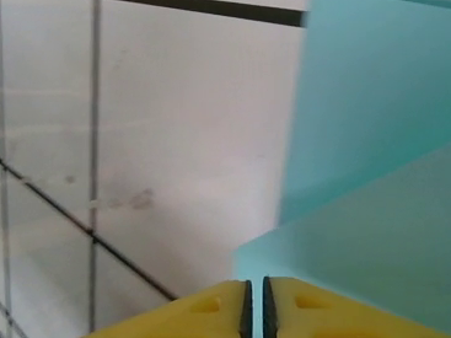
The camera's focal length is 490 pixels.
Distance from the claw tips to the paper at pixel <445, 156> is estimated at 44 mm.
